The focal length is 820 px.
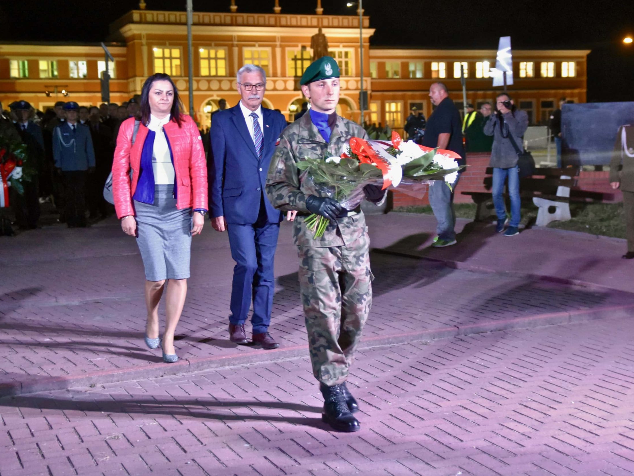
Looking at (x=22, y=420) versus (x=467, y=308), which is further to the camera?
(x=467, y=308)

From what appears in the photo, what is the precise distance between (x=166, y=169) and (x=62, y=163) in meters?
8.95

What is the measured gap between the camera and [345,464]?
4.09m

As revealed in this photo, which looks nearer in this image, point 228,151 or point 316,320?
point 316,320

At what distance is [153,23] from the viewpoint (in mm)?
59995

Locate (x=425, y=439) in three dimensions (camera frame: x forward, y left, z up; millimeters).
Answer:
(4444, -591, -1092)

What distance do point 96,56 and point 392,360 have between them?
6092cm

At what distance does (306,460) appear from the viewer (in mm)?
4179

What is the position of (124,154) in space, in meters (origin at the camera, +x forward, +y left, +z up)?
(5.75, 1.34, 0.58)

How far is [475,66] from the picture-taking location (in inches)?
2742

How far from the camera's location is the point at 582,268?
958 centimetres

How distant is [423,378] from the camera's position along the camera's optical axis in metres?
5.64

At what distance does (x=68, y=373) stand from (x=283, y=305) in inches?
108

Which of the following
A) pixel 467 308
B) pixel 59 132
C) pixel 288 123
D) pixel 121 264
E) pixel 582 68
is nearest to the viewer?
pixel 288 123

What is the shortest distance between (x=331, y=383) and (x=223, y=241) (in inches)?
332

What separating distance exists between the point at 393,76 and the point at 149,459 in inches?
2597

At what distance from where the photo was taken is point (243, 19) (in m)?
62.5

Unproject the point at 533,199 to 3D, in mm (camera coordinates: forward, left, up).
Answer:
(13567, -3600, 644)

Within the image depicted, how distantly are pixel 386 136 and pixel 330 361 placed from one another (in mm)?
13386

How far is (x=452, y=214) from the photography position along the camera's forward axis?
11.5 m

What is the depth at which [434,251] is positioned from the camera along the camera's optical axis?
11072 millimetres

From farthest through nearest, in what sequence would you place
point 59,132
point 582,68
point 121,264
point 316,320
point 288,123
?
1. point 582,68
2. point 59,132
3. point 121,264
4. point 288,123
5. point 316,320
